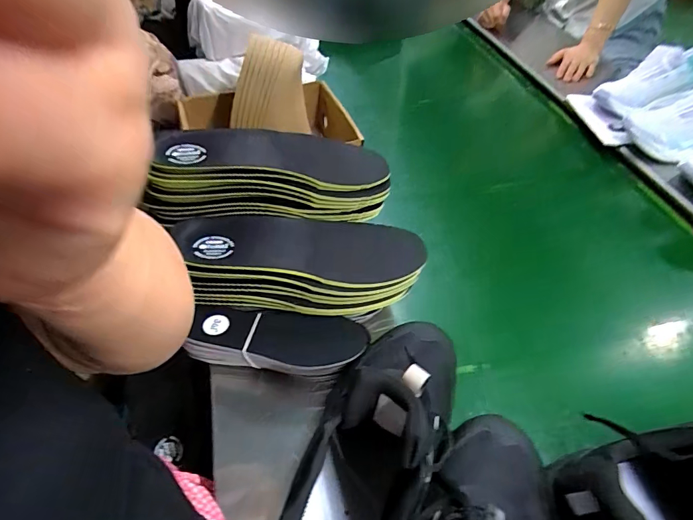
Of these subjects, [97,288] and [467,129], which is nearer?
[97,288]

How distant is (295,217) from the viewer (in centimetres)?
52.3

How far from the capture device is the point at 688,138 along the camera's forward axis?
757 millimetres

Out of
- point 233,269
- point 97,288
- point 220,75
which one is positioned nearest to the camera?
point 97,288

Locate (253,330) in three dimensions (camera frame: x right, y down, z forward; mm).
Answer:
(-104, 78, 466)

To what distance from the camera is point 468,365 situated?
534mm

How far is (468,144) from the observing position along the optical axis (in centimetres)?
124.7

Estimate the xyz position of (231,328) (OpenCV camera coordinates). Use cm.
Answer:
(-12.8, 7.7, 47.2)

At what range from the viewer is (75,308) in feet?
0.387

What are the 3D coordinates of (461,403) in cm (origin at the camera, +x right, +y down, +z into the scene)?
(14.1, 17.7, 51.9)

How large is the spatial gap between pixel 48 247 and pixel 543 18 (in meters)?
1.479

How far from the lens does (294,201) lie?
50.7 cm

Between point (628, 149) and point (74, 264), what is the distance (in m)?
0.985

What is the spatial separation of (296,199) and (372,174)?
0.098m

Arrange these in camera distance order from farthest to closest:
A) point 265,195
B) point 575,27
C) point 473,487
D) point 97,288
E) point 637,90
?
point 575,27
point 637,90
point 265,195
point 473,487
point 97,288

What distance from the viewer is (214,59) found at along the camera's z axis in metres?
0.733

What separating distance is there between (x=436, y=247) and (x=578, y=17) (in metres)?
1.032

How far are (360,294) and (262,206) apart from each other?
0.161m

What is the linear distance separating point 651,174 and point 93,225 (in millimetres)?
988

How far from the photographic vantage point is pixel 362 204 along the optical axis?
0.526 metres

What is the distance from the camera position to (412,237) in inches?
20.47

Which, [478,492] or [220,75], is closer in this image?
[478,492]

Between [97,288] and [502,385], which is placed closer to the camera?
[97,288]
